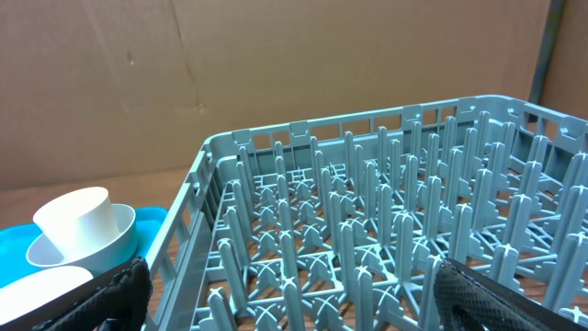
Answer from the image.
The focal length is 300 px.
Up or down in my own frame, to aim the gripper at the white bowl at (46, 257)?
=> down
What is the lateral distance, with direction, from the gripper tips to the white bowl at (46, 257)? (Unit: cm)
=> 29.8 centimeters to the left
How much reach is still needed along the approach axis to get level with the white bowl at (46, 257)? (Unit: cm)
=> 20.4 centimeters
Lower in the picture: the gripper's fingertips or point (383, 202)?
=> the gripper's fingertips
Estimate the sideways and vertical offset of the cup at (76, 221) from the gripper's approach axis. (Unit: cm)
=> 24.4 centimeters to the left, then 12.6 centimeters down
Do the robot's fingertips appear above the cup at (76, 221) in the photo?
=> no
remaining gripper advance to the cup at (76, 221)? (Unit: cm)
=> 20.4 centimeters
